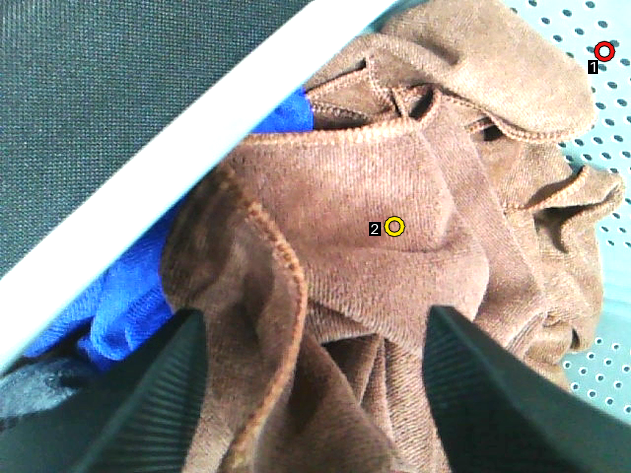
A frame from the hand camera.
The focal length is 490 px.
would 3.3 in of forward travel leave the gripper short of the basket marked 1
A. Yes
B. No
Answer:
A
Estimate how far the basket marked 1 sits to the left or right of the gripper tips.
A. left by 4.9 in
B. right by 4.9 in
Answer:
B
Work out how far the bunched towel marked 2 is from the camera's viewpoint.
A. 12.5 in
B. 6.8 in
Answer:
B
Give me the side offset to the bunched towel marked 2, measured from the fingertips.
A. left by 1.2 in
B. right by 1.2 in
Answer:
B
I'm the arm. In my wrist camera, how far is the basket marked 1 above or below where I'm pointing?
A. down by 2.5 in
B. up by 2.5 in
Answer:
B
